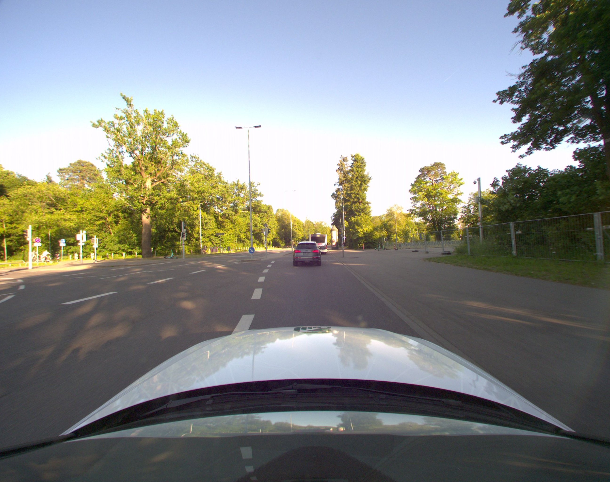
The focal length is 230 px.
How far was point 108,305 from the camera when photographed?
5649 mm

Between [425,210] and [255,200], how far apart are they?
51.0 m

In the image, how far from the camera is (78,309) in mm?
5327

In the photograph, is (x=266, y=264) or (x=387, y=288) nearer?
(x=387, y=288)

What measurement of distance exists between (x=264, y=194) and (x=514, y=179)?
66.6 meters

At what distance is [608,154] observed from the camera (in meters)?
9.76

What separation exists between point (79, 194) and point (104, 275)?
59.6m

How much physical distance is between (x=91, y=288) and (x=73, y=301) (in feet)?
7.43

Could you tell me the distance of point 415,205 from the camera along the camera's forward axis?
61034 mm

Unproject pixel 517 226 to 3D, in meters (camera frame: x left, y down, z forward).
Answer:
(-11.64, -0.73, 12.78)

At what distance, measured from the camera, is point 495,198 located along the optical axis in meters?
13.5

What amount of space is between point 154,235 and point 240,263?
1095 inches

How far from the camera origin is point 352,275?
987 centimetres

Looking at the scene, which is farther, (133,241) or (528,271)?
(133,241)

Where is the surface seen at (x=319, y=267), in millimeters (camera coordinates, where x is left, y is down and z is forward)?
(-618, 1625, 13778)

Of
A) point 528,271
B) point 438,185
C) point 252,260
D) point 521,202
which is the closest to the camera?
point 528,271

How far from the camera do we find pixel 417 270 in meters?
10.1

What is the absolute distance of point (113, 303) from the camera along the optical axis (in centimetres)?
587

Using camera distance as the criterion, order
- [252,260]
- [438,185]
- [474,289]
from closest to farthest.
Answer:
1. [474,289]
2. [252,260]
3. [438,185]

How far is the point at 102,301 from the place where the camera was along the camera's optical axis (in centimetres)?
604

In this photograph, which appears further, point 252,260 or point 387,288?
point 252,260

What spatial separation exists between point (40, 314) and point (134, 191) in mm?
23944

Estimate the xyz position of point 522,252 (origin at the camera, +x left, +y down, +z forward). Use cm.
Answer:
(-1111, 64, 1189)
